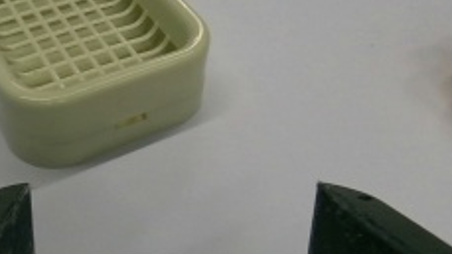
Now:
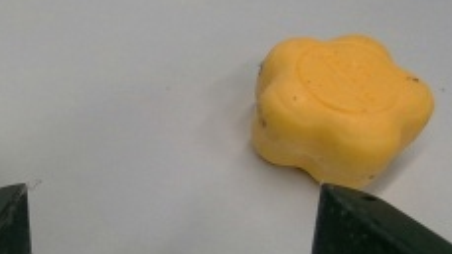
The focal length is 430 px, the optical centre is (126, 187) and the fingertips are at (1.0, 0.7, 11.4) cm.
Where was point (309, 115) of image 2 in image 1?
out of view
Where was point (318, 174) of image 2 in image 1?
out of view
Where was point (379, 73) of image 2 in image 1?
out of view
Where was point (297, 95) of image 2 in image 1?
out of view
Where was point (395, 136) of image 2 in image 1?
out of view
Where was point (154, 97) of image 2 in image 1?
[360, 50]
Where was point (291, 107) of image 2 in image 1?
out of view
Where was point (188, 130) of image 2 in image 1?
[395, 82]
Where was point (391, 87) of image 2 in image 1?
out of view
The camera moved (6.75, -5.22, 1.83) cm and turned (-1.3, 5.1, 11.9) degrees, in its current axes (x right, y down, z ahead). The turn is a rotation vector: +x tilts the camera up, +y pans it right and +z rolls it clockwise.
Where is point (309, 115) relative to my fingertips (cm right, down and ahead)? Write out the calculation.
Match in image 1: out of view, so can't triangulate
Estimated depth ≈ 15.2 cm
Right of the camera = (x - centre x) * depth / focal length = (309 - 126) * 15.2 / 430 = 6.5 cm
Down from the camera = (y - centre y) * depth / focal length = (115 - 187) * 15.2 / 430 = -2.5 cm
Offset = (right, down, depth) - fingertips = (6.5, -2.5, 15.2) - (1.0, 0.7, 11.4) = (5.5, -3.2, 3.8) cm
Between the fingers? no
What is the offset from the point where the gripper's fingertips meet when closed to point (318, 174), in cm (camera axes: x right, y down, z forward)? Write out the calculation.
Match in image 1: out of view, so can't triangulate
Estimated depth ≈ 16.8 cm
Right of the camera = (x - centre x) * depth / focal length = (318 - 126) * 16.8 / 430 = 7.5 cm
Down from the camera = (y - centre y) * depth / focal length = (174 - 187) * 16.8 / 430 = -0.5 cm
Offset = (right, down, depth) - fingertips = (7.5, -0.5, 16.8) - (1.0, 0.7, 11.4) = (6.5, -1.2, 5.4) cm
Between the fingers? no
